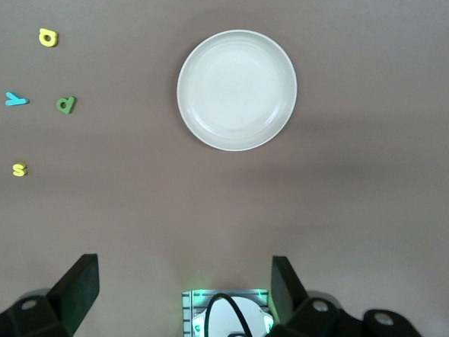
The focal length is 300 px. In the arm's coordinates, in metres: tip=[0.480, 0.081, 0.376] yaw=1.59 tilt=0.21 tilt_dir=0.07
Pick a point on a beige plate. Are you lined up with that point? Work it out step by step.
Beige plate: pixel (237, 90)
Going straight down, the gripper lands at: (196, 121)
Gap right in the picture: about 0.071 m
Gap up in the picture: about 0.052 m
Picture right, in the arm's axes = (cos(yaw), sin(yaw)) = (cos(1.59), sin(1.59)) = (-0.019, 1.000)
Picture up, in the arm's axes = (-sin(yaw), cos(yaw)) = (-1.000, -0.019)
Move = gap right * picture right + gap up * picture up = 0.071 * (-0.019, 1.000) + 0.052 * (-1.000, -0.019) = (-0.053, 0.070) m
New position = tip + move = (0.480, 0.081) + (-0.053, 0.070) = (0.427, 0.151) m
Length of the move = sqrt((-0.053)^2 + 0.070^2) = 0.088 m
Lined up (within 0.02 m)? 0.088 >= 0.02, so no
